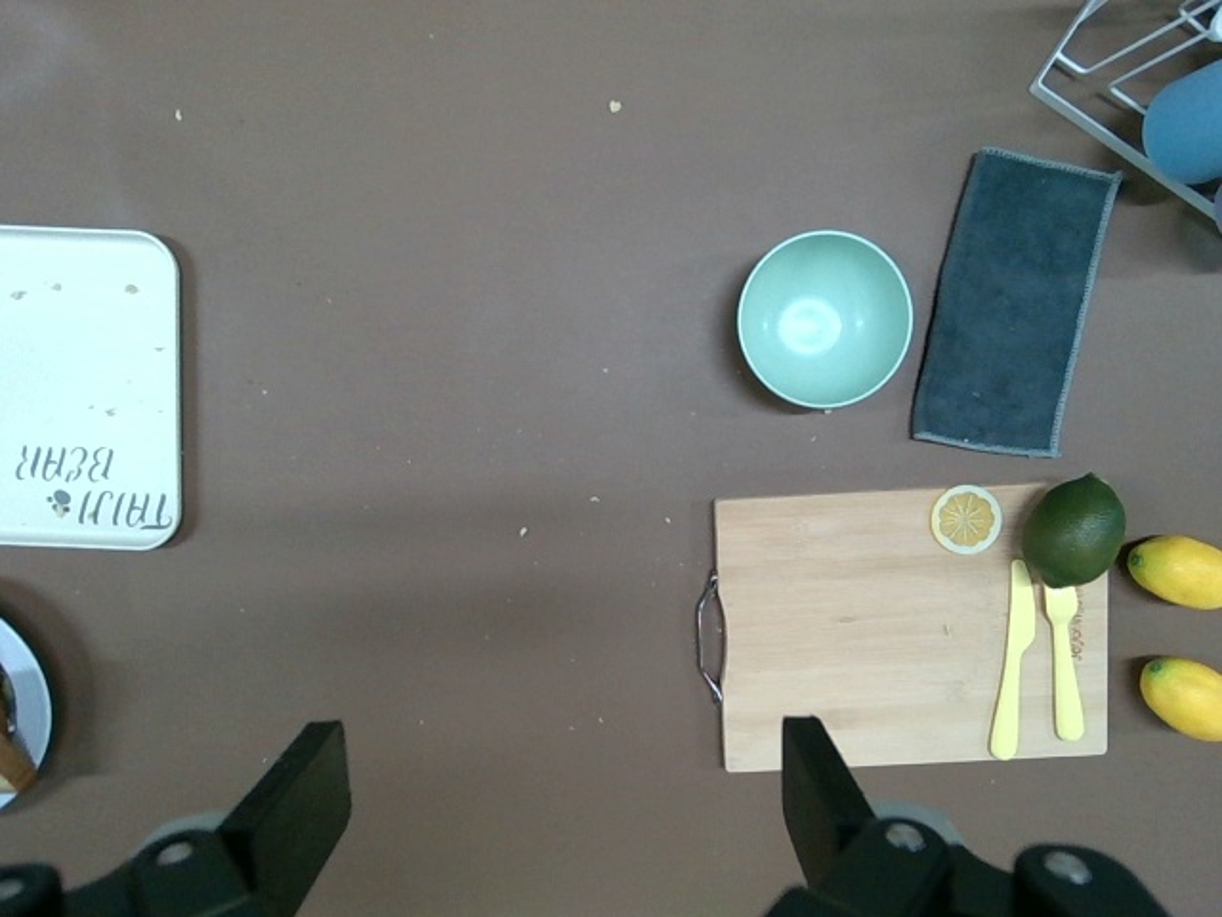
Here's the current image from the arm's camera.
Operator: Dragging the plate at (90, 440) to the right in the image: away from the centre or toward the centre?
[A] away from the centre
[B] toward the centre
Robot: B
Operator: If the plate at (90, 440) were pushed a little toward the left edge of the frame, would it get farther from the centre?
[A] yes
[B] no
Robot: A
